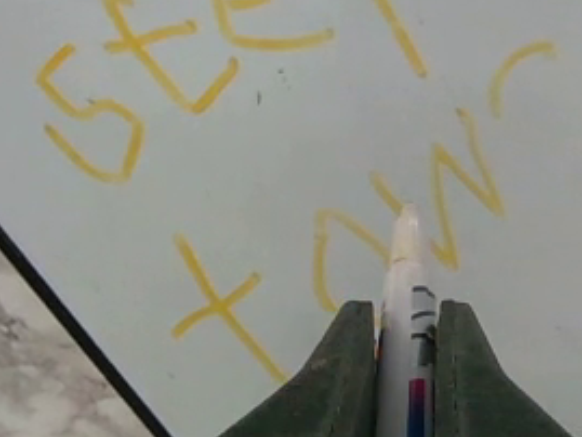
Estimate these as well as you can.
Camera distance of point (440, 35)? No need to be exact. 0.26 m
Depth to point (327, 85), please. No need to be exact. 0.27 m
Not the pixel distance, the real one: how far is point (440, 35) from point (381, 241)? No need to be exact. 0.07 m
